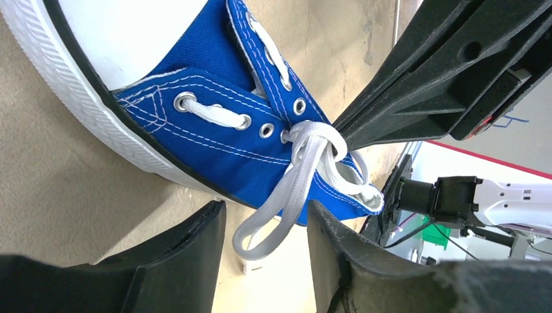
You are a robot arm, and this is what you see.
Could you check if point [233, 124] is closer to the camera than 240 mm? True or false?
true
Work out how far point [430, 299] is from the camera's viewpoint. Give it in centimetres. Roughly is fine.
Around 4 cm.
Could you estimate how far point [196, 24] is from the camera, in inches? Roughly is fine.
I'd estimate 4 in.
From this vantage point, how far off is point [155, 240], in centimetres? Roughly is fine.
9 cm.
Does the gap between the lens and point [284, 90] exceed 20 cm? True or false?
false
